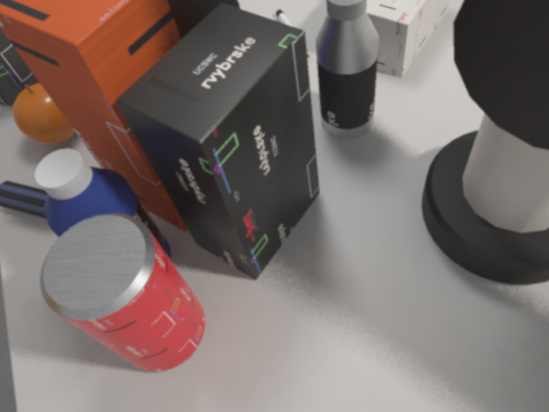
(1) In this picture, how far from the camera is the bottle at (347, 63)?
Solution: The bottle at (347, 63) sits about 369 mm away.
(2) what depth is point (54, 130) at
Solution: 460 mm or so.
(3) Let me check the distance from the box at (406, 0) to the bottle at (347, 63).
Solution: Approximately 131 mm.
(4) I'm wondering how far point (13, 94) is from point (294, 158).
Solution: I'd say 349 mm.
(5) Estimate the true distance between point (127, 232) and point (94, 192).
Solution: Approximately 51 mm.
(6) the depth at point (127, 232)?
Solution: Depth: 276 mm.
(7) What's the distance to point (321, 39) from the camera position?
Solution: Somewhere near 373 mm.
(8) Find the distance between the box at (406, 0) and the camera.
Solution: Around 445 mm.
